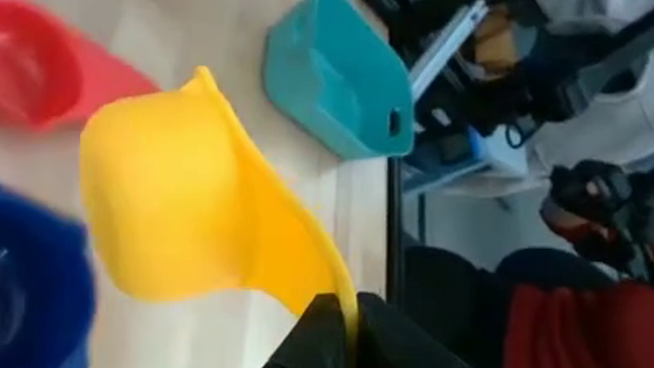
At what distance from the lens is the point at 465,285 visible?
36.65 inches

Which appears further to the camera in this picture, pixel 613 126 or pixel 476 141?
pixel 613 126

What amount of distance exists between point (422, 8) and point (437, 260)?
17.54 inches

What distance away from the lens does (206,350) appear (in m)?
0.33

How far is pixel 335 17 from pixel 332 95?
0.08 meters

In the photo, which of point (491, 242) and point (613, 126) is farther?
point (491, 242)

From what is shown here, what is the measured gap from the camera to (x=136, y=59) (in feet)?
1.11

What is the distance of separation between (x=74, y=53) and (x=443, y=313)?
733 millimetres

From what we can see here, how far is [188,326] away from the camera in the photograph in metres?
0.32

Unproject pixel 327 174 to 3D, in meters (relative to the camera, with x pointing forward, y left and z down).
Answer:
(0.489, 0.000, -0.008)

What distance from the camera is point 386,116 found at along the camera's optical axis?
532mm

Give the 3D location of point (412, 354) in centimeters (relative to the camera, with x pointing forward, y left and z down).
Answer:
(7.6, -1.2, 2.5)

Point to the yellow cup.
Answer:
(165,200)

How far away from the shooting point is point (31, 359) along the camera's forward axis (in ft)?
0.66

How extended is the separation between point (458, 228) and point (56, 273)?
8.603ft

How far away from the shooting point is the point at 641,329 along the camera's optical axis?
2.458 feet

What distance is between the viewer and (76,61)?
268 mm

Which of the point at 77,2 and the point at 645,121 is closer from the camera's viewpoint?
the point at 77,2
